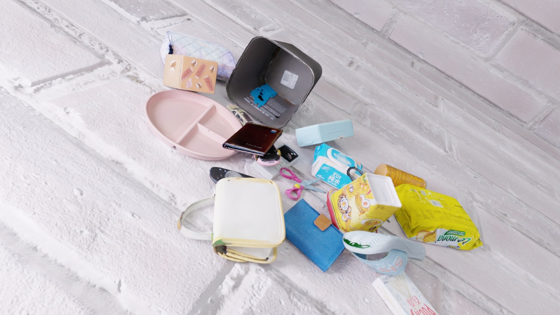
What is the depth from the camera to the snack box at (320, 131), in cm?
108.9
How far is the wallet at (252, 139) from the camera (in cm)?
87.9
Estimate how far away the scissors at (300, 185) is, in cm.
91.5
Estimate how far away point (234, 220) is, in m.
0.674
